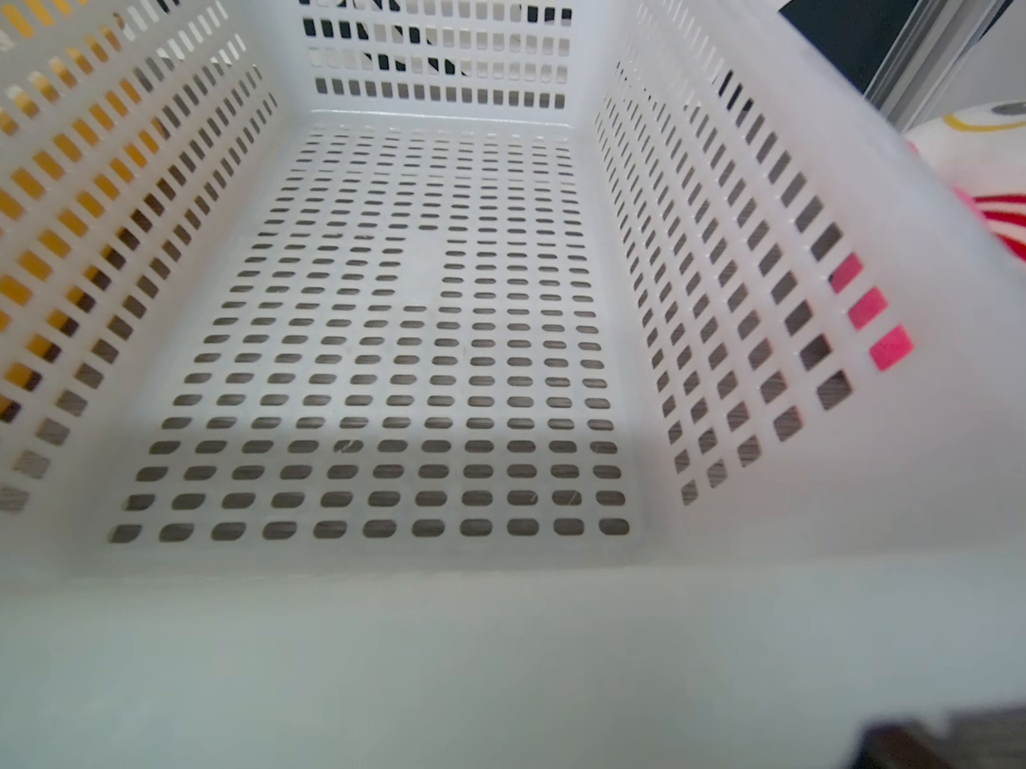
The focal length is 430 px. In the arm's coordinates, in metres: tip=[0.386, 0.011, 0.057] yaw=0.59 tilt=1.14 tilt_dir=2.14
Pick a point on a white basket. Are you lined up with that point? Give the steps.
White basket: at (467, 444)
Spot straight below the gripper: (536, 665)
Offset right in the picture ≈ -0.027 m
Offset up in the picture ≈ 0.067 m
Picture right, in the arm's axes = (cos(yaw), sin(yaw)) = (cos(0.59), sin(0.59)) = (0.831, 0.556)
Picture up, in the arm's axes = (-sin(yaw), cos(yaw)) = (-0.556, 0.831)
Move = offset right * picture right + offset up * picture up = -0.027 * (0.831, 0.556) + 0.067 * (-0.556, 0.831) = (-0.060, 0.041) m
Goal = tip + move = (0.386, 0.011) + (-0.060, 0.041) = (0.326, 0.052) m
Distance to move = sqrt((-0.060)^2 + 0.041^2) = 0.073 m
Lined up (within 0.02 m)? 0.073 >= 0.02, so no
